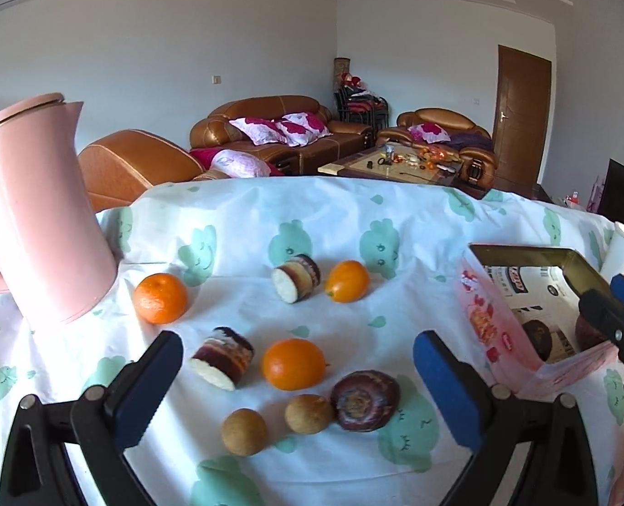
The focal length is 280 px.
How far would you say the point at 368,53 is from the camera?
139.90 inches

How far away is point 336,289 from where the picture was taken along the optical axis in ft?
0.75

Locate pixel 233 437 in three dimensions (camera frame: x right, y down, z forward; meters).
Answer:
(-0.040, 0.097, 0.118)

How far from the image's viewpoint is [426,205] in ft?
0.95

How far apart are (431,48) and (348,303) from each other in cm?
456.1

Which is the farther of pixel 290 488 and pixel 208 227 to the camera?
pixel 208 227

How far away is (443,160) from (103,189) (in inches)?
88.43

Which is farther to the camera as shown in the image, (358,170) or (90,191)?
(358,170)

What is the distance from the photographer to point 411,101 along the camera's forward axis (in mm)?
3642

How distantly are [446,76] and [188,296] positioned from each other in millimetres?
4510

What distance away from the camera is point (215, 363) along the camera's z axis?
148mm

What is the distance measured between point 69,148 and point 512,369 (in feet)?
1.35

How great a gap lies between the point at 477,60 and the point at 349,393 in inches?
182.37

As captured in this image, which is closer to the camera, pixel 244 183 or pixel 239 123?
pixel 244 183

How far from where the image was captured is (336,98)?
3811mm

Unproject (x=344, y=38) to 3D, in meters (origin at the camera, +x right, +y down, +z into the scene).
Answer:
(0.588, -3.525, 3.576)

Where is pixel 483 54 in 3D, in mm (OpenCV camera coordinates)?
(2569, -2884, 2709)

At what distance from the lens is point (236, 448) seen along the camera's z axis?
0.12m

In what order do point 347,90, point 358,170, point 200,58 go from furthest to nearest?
point 347,90
point 200,58
point 358,170

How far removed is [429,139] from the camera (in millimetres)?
3050

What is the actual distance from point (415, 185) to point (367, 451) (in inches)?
10.86

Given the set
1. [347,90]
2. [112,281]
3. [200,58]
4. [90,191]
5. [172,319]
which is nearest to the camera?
[172,319]

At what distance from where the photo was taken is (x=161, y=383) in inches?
3.04
